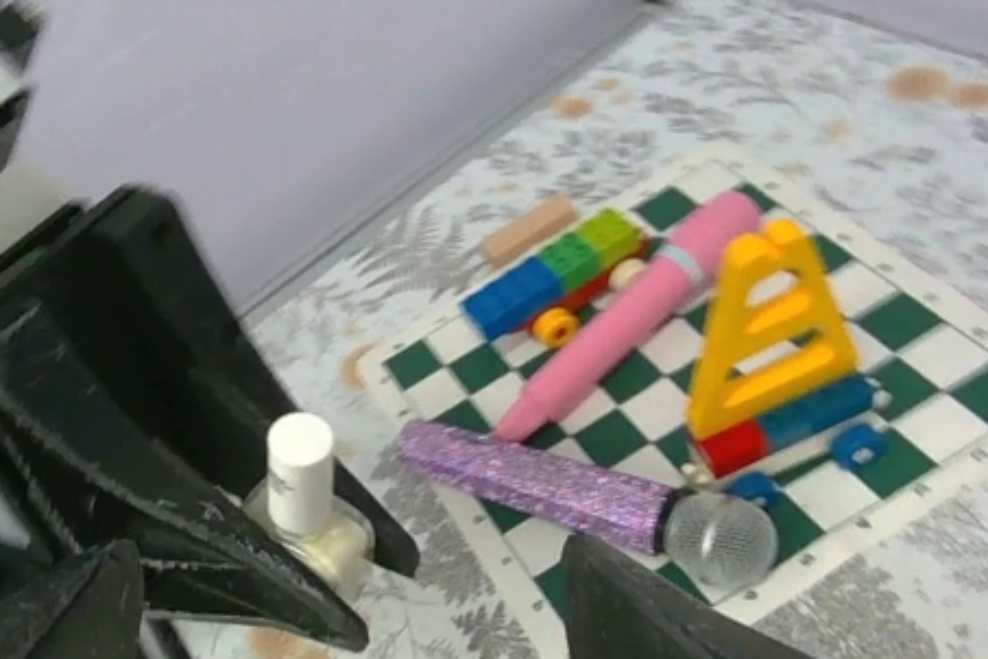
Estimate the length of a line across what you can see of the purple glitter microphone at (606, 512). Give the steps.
Real span ≈ 23.2 cm
Edge pixels: (404, 462), (774, 555)
Apparent span = sqrt((774 - 404)^2 + (555 - 462)^2) = 382 px
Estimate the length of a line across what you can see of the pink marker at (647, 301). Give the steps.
Real span ≈ 23.0 cm
Edge pixels: (512, 442), (749, 197)
Apparent span = sqrt((749 - 512)^2 + (442 - 197)^2) = 341 px
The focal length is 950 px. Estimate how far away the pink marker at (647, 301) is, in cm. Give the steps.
Distance = focal length * real span / apparent span = 950 * 23.0 / 341 = 64.1 cm
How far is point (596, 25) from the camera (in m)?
0.923
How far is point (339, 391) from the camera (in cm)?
72.1
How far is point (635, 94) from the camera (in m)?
0.792
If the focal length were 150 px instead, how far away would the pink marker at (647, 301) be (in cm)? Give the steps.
Distance = focal length * real span / apparent span = 150 * 23.0 / 341 = 10.1 cm
